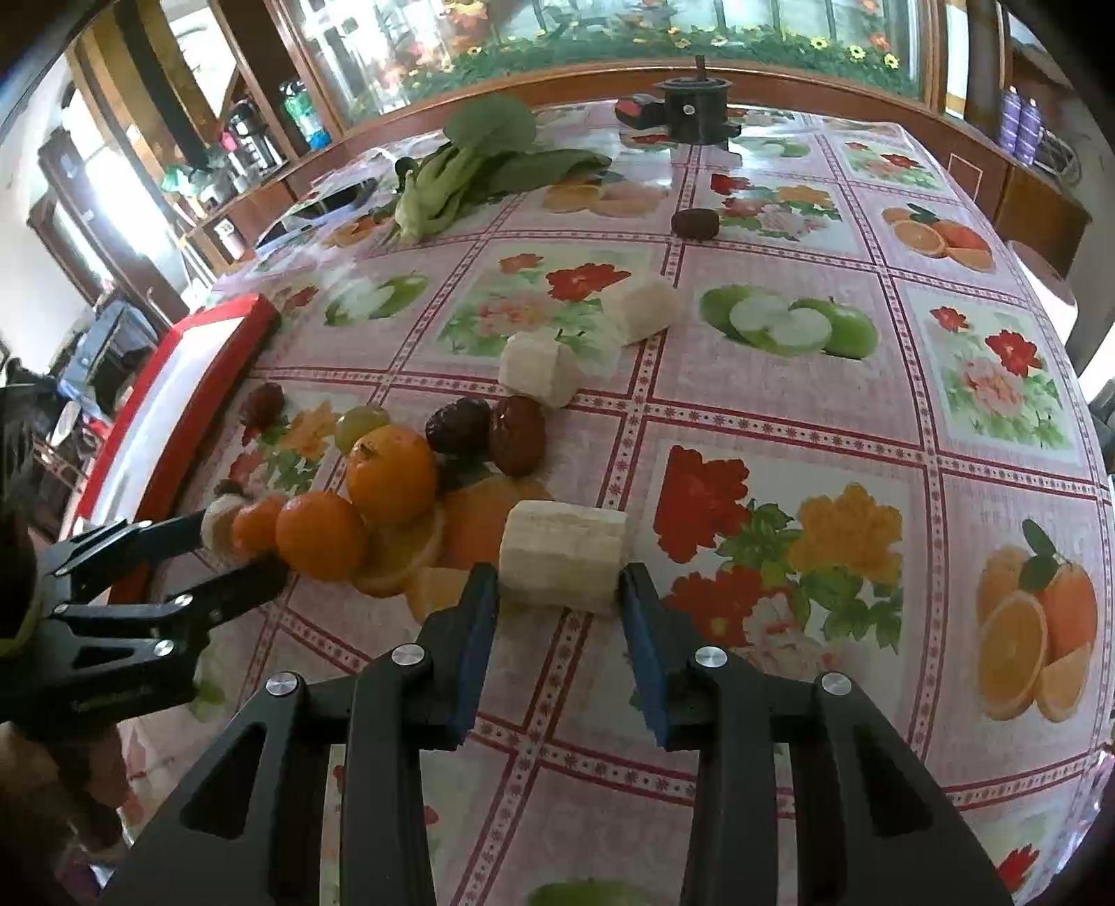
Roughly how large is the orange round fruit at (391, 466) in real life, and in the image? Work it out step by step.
Actual size ≈ 3.6 cm
Edges: (391, 424), (391, 525)
Size in the image = 525 - 424 = 101 px
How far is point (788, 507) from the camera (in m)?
0.13
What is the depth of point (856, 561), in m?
0.11
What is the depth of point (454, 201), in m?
0.27
